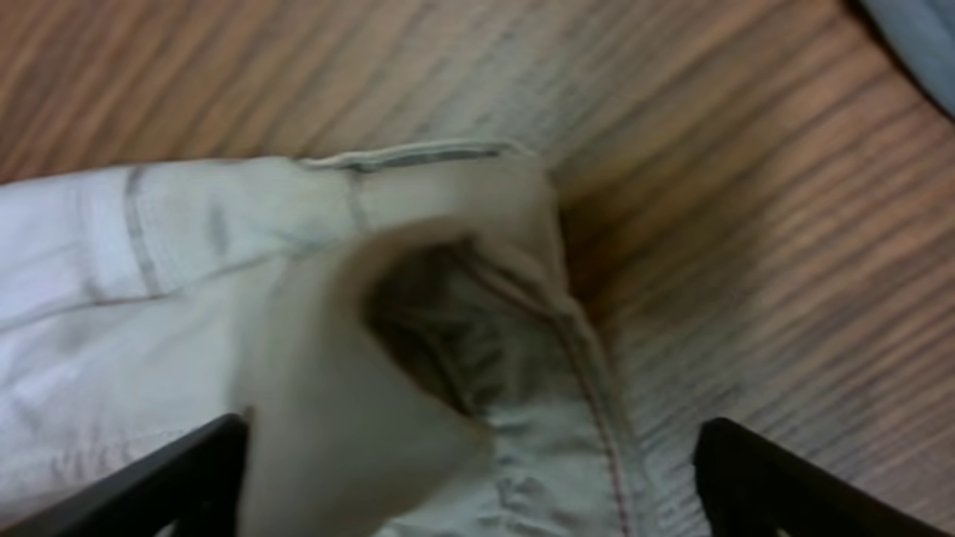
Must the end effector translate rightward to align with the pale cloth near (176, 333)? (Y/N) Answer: N
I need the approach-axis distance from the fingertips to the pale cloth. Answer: around 0.046m
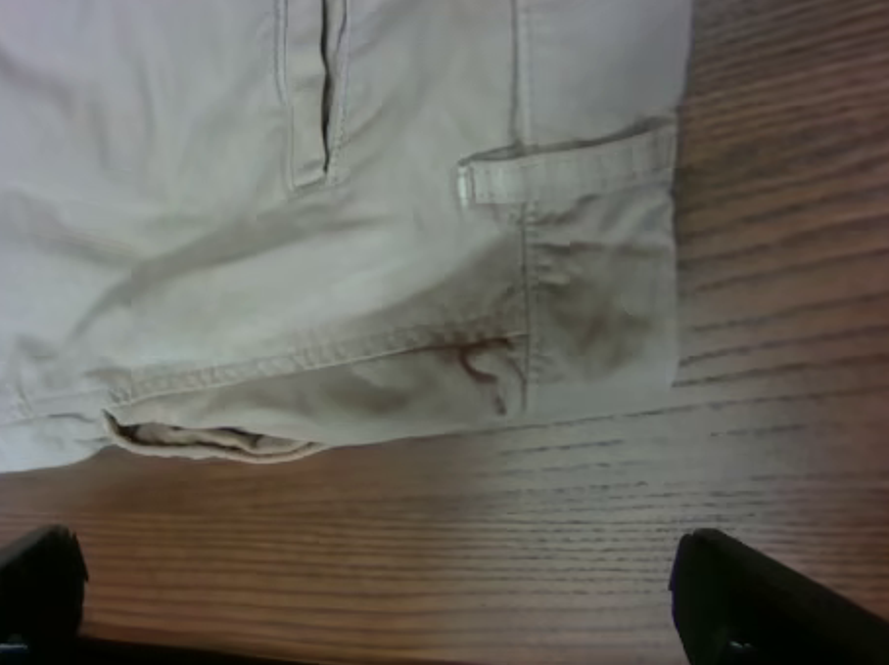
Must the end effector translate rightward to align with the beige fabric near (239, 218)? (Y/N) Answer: N
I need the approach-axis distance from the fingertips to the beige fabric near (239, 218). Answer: around 0.144m
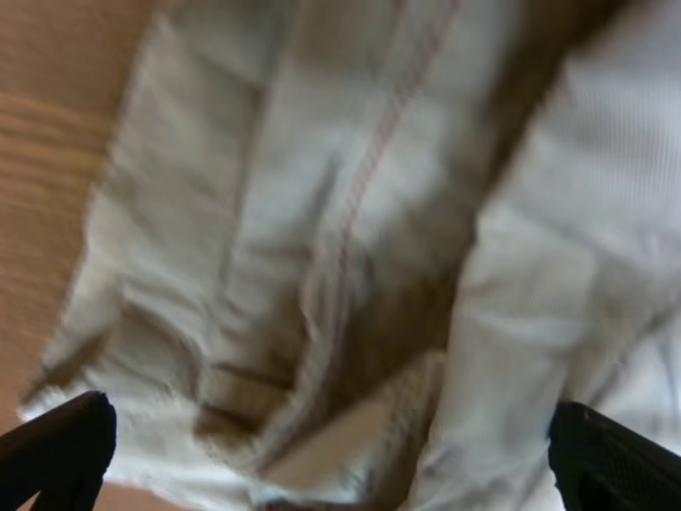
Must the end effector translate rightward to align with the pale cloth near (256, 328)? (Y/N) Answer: N
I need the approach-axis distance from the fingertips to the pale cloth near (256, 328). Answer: around 0.064m
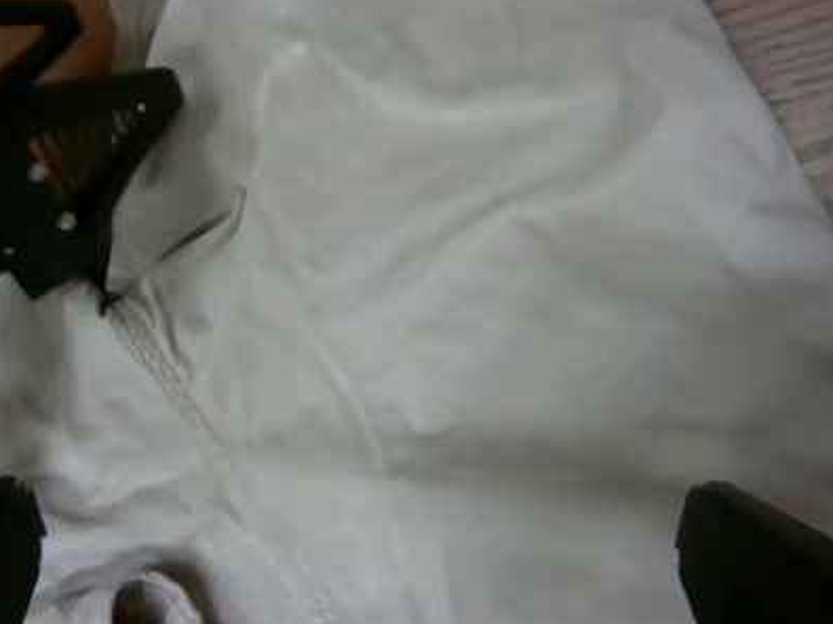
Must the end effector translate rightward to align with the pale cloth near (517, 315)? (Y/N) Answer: Y
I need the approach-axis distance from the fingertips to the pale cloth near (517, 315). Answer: around 0.133m
